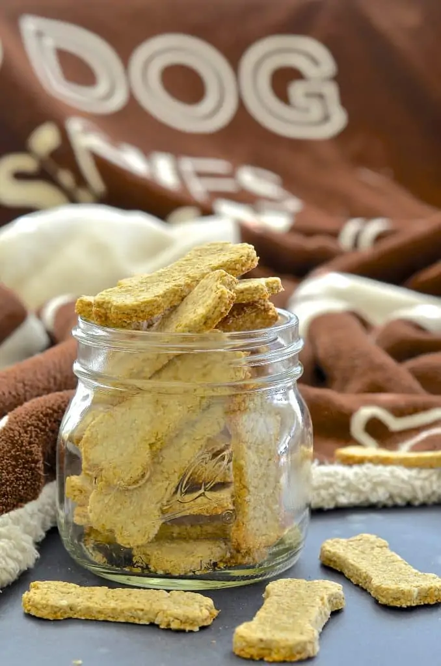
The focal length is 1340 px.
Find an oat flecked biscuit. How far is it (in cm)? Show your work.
Location: (119, 605)
Edge pixels: (23, 598), (216, 612)
Size in pixels = sqrt((216 - 23)**2 + (612 - 598)**2) = 194 px
Physical size ~ 6.0 cm
Depth = focal length * physical size / size in pixels = 1340 * 6.0 / 194 = 41.4 cm
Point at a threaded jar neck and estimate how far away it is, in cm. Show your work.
Location: (198, 350)
Edge pixels: (77, 359), (298, 354)
Size in pixels = sqrt((298 - 77)**2 + (359 - 354)**2) = 221 px
Physical size ~ 7.2 cm
Depth = focal length * physical size / size in pixels = 1340 * 7.2 / 221 = 43.7 cm
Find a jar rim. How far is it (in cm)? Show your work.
Location: (180, 339)
Edge pixels: (74, 335), (298, 332)
Size in pixels = sqrt((298 - 74)**2 + (335 - 332)**2) = 224 px
Physical size ~ 7.3 cm
Depth = focal length * physical size / size in pixels = 1340 * 7.3 / 224 = 43.7 cm
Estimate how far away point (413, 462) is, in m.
0.533
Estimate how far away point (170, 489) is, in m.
0.426
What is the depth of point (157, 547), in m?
0.433
